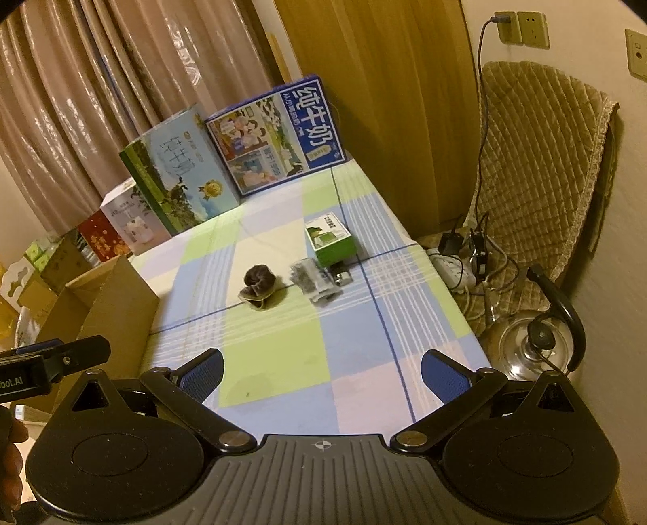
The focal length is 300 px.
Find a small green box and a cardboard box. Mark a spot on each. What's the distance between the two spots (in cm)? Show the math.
Small green box: pixel (333, 245), depth ≈ 41.7 cm
Cardboard box: pixel (111, 303), depth ≈ 40.2 cm
Gap in the image plane ≈ 36.9 cm
Depth gap = 41.7 - 40.2 = 1.5 cm
Straight-line distance = √(gap in the image plane² + depth gap²) = √(36.9² + 1.5²) = 36.9 cm
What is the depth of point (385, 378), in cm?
30.9
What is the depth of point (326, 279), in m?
0.415
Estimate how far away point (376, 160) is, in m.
0.818
